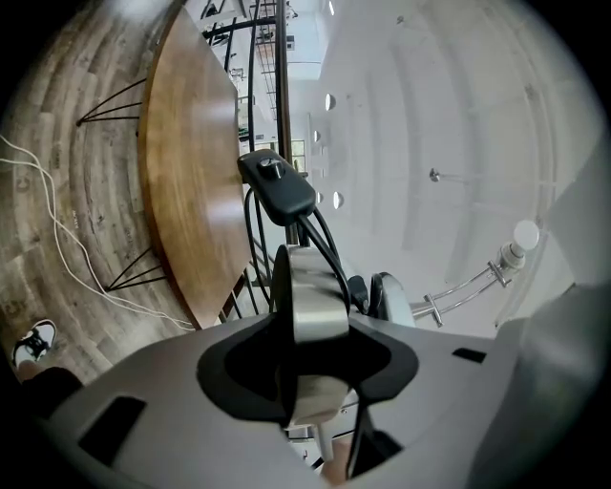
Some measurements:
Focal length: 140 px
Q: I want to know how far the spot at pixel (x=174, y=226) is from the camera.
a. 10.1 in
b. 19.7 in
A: a.
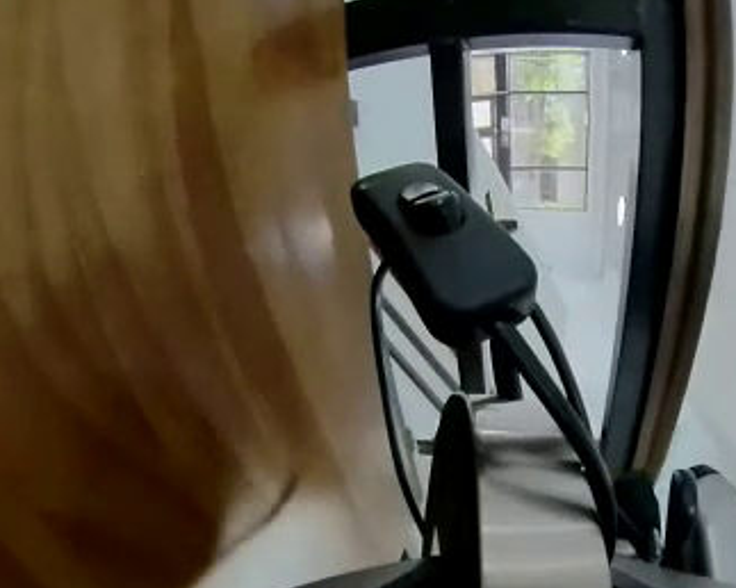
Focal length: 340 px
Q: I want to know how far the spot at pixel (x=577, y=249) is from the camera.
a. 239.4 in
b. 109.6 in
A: a.
